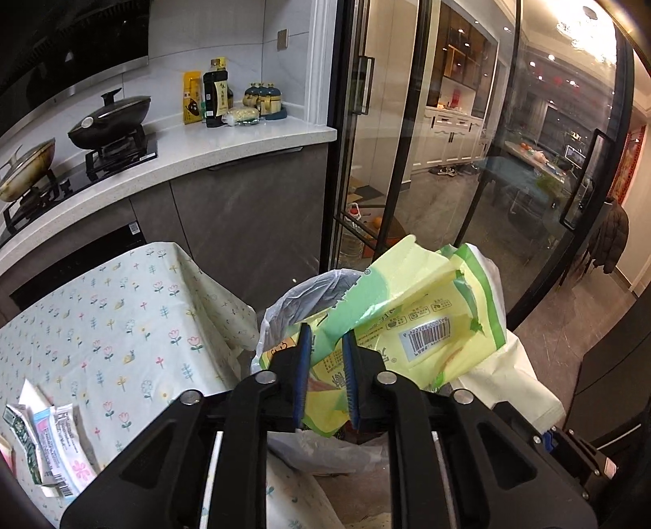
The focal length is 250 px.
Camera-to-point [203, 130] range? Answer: About 28.6 in
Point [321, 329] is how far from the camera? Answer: About 4.8 in
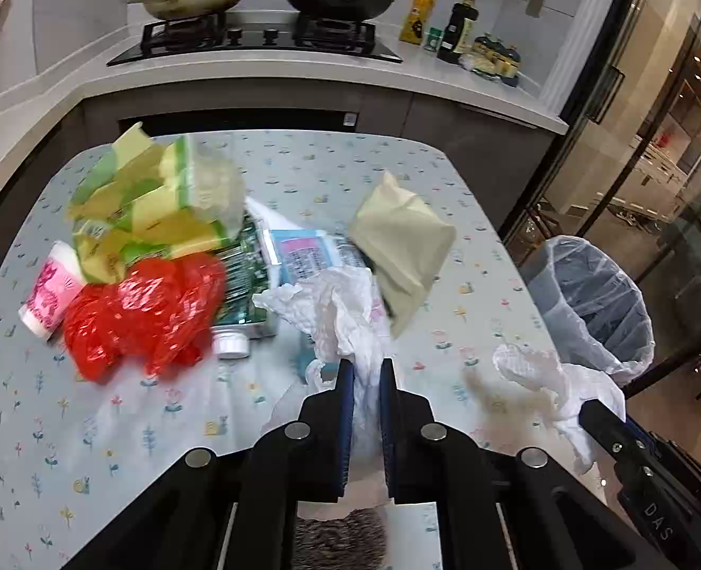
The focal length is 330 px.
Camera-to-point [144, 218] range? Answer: About 7.6 in
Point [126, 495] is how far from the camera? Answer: About 6.2 in
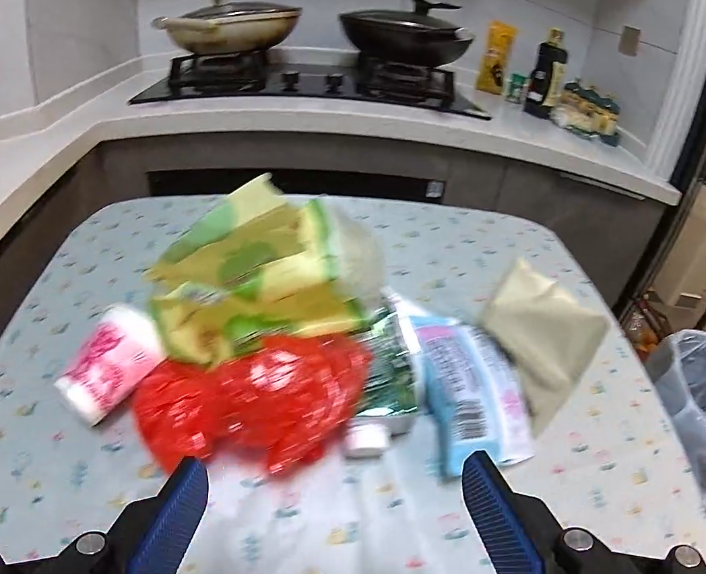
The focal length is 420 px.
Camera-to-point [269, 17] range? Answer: About 29.0 in
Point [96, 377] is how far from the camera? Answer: About 9.5 in
